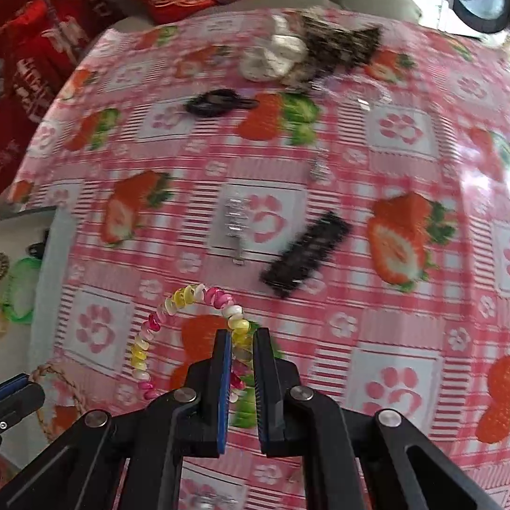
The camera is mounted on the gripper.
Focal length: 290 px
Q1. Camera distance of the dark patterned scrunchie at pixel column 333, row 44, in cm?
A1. 24.8 cm.

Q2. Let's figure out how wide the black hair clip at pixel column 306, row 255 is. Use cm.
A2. 2.6 cm.

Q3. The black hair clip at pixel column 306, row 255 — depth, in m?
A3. 0.211 m.

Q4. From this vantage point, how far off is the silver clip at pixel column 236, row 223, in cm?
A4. 24.0 cm.

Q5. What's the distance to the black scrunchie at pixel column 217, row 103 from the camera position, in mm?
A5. 281 mm.

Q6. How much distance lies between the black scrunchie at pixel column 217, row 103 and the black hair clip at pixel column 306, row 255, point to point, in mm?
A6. 199 mm.

